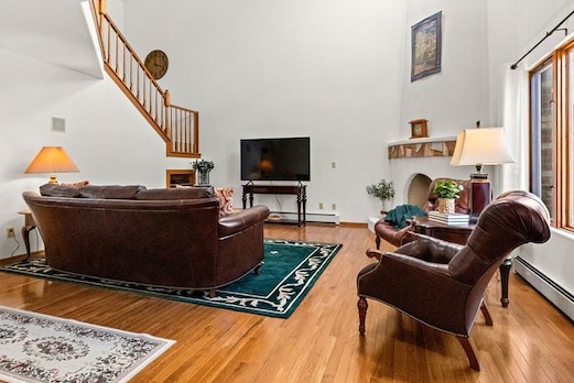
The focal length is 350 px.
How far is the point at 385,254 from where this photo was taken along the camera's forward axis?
2.18 m

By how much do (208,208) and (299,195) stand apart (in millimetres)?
3996

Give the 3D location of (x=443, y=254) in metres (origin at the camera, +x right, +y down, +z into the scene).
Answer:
(1.12, 0.45, 2.50)

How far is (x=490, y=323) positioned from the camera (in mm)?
2451

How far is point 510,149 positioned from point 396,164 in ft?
7.67

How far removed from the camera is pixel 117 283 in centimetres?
330

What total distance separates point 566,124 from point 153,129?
5.90 m

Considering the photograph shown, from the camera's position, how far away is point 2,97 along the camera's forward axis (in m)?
3.93

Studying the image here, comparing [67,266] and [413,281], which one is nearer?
[413,281]

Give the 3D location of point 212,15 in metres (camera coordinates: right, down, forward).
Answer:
(-1.62, -3.81, 7.43)

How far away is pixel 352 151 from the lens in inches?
257

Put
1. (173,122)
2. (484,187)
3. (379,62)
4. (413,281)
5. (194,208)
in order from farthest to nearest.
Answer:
(173,122) → (379,62) → (484,187) → (194,208) → (413,281)

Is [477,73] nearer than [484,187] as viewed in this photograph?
No

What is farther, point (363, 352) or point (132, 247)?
point (132, 247)

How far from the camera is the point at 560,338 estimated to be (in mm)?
2258

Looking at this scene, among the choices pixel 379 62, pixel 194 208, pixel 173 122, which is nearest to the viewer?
pixel 194 208

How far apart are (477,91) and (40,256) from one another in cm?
594

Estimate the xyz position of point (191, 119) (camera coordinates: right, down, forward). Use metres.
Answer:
(-2.10, -1.59, 7.56)

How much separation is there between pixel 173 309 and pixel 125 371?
33.5 inches

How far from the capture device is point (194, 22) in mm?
7590

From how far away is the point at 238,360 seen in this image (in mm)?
1991

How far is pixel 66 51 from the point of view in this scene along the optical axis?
4089 millimetres

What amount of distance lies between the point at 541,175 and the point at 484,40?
6.54 ft
